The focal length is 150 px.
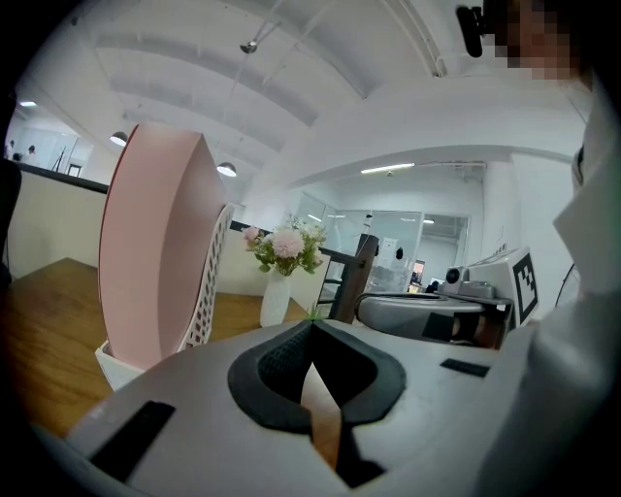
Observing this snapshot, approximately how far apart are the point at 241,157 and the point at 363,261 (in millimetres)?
4722

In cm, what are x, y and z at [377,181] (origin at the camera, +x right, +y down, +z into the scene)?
(159.6, -163.2, 316.2)

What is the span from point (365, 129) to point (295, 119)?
1875 millimetres

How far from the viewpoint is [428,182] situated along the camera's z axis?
235.0 cm

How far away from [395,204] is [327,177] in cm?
176.2

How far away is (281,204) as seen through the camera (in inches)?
129.68

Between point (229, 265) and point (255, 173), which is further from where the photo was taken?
point (255, 173)

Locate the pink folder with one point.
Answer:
(155, 253)

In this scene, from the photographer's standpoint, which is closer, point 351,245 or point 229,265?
point 229,265

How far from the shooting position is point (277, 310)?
0.389 meters

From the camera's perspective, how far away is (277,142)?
10.637 ft

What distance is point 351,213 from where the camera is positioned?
3.901 m

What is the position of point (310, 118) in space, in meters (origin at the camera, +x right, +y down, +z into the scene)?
(-0.013, -2.725, 2.470)

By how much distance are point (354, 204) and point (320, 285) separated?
3334mm

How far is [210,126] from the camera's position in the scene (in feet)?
8.426

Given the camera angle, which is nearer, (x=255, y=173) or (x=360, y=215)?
(x=360, y=215)

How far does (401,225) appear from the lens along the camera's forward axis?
282.6 cm

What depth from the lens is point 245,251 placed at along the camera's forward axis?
1.780 ft
